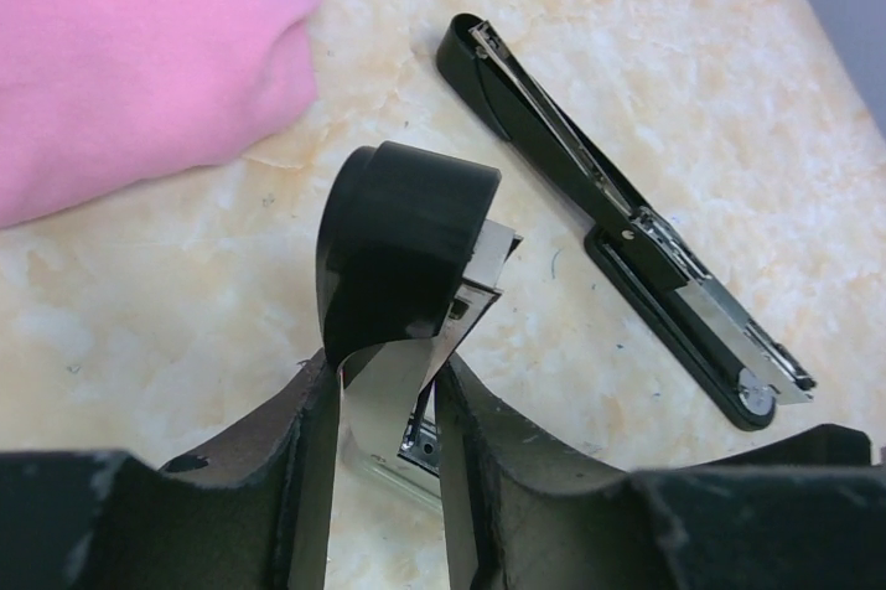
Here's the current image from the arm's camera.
1. What lateral correction lines the TCP up with the pink cloth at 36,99? Reply in plain English.
11.5 cm to the left.
2. so is the small stapler at 751,378 left of the tool tip or what
Nope
3. How far does the TCP still need to travel forward to reach the level of the pink cloth? Reply in plain English.
7.9 cm along the approach axis.
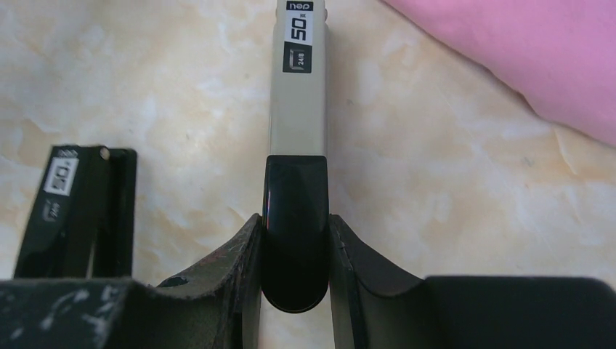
4. What lateral correction lines the TCP up with the pink cloth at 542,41? Reply in plain English.
10.9 cm to the right.
5. How far does the TCP still need to travel forward to reach the level of the pink cloth? Reply in plain English.
5.5 cm along the approach axis.
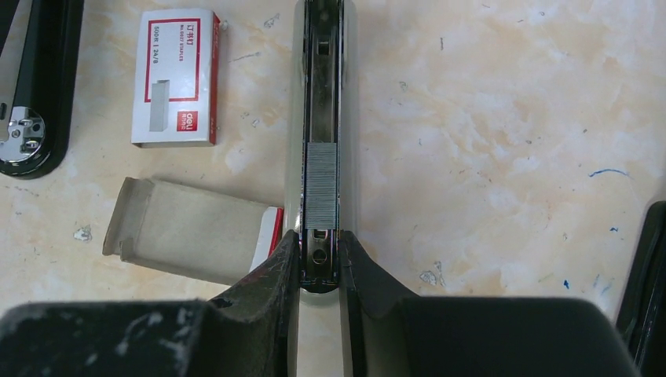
6. What lateral correction lines the TCP up with the stapler at 38,63? Reply in plain English.
14.8 cm to the left.
7. How far does the TCP still need to travel forward to reach the level of the stapler at 38,63? Reply in plain English.
8.2 cm along the approach axis.
